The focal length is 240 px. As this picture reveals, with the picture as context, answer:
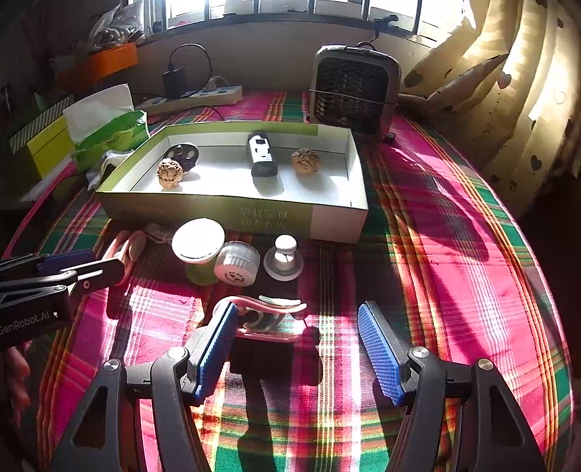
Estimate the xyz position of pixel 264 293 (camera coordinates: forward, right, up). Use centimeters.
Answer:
(15.1, -1.7, -3.8)

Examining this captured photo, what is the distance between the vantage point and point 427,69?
383 mm

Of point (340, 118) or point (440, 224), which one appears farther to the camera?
point (340, 118)

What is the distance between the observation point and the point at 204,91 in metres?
0.427

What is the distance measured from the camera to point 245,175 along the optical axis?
0.234 metres

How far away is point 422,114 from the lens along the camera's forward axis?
1.493ft

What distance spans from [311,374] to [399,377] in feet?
0.215

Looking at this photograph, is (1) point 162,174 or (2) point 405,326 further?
(1) point 162,174

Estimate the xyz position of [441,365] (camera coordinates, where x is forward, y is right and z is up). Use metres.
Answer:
(0.062, 0.053, -0.045)

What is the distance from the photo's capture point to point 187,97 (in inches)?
16.17

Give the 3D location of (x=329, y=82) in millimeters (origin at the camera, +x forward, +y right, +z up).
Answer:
(260, 49, 200)

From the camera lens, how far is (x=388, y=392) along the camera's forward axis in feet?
0.217

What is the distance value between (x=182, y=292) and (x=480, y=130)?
797 millimetres

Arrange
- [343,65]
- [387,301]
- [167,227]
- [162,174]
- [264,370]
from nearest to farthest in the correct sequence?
[264,370] → [387,301] → [167,227] → [162,174] → [343,65]

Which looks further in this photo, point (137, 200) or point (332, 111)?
point (332, 111)

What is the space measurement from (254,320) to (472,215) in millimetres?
257

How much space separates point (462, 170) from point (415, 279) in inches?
10.06

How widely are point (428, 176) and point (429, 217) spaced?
0.283 ft

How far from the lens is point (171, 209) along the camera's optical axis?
6.74 inches

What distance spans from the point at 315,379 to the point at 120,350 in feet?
0.417

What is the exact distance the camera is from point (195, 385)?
6.2cm

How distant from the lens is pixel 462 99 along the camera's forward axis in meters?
0.368

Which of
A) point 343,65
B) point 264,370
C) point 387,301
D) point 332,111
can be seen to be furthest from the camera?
point 332,111
